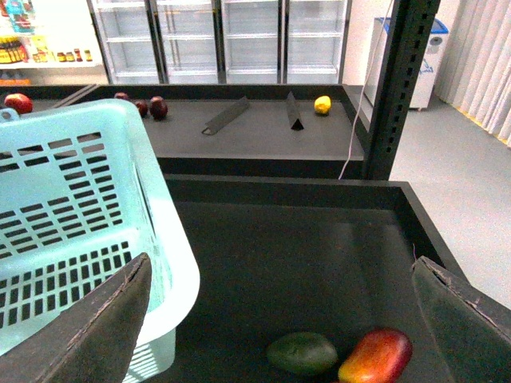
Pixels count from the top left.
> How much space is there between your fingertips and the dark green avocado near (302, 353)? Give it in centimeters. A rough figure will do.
40 cm from the fingertips.
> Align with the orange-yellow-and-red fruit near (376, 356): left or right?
From what I can see, right.
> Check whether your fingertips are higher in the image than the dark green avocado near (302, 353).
Yes.
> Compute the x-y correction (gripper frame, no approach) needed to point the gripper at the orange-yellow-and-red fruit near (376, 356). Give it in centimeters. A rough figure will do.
Move 16 cm to the right and 34 cm down.
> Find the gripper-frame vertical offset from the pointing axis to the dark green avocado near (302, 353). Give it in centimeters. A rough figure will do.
The up/down move of the end effector in its own frame that lines it up with the dark green avocado near (302, 353) is 35 cm down.
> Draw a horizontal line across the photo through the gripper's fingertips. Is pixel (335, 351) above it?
No.
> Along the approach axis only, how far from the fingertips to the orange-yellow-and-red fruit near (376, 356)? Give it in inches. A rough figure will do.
I'd say 7 in.
